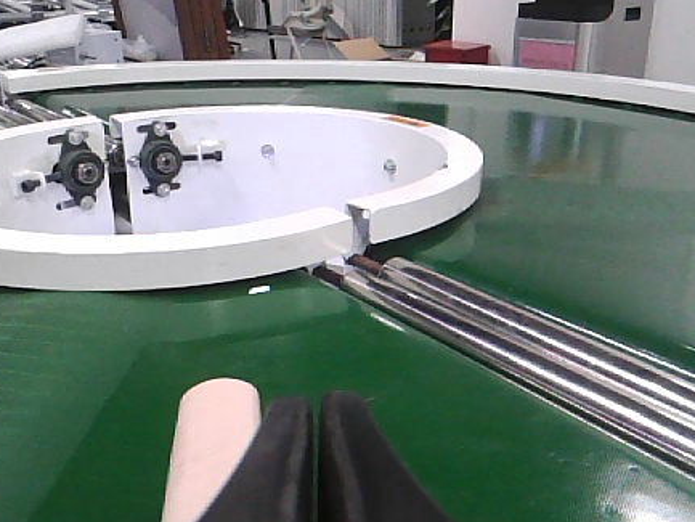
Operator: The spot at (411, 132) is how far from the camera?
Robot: Around 39.8 inches
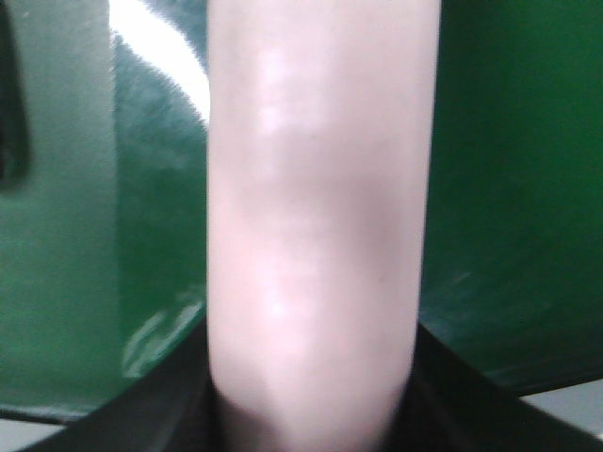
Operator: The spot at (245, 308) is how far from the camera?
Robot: Around 3.2 inches
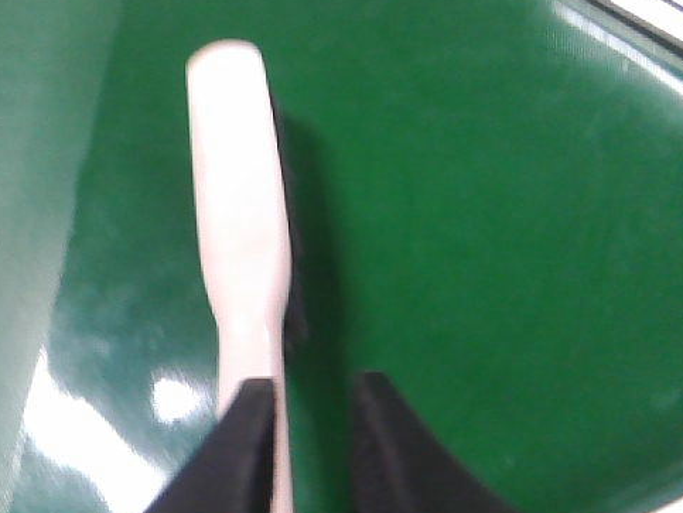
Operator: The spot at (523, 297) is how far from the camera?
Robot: Around 12.8 inches
